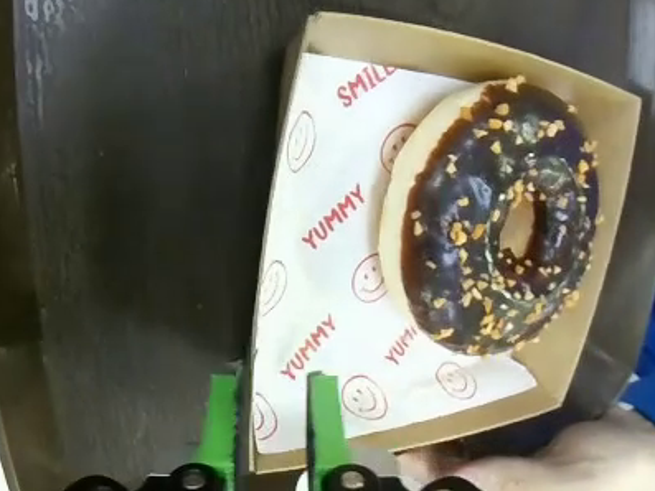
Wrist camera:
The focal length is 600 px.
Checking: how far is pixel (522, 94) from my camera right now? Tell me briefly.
Around 16.8 cm.
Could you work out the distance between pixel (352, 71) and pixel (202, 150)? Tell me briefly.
Just about 4.6 cm.
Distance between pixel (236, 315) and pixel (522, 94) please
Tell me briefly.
Best guess: 10.4 cm.
